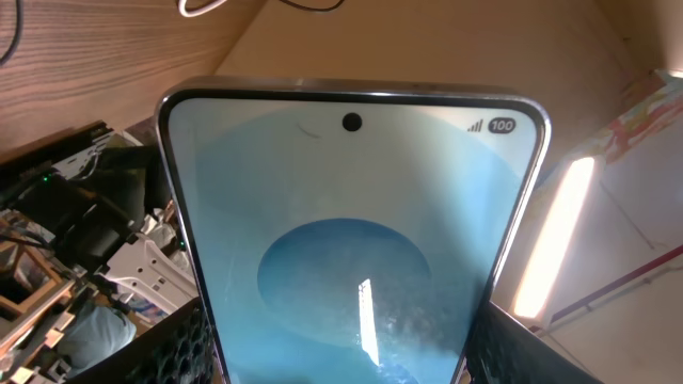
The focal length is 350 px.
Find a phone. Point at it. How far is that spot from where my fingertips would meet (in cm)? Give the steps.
Where the fingertips would meet: at (338, 315), depth ≈ 9.5 cm
Phone: at (352, 187), depth ≈ 7.0 cm
Ahead = object depth - fingertip depth = 7.0 - 9.5 = -2.5 cm
Right of the fingertips ≈ 0.3 cm
Down from the fingertips ≈ -3.5 cm
Distance = √(ahead² + right² + down²) = √((-2.5)² + 0.3² + (-3.5)²) = 4.3 cm
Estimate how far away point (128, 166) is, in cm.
161.8
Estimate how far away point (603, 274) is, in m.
2.125
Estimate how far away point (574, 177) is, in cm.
178.5
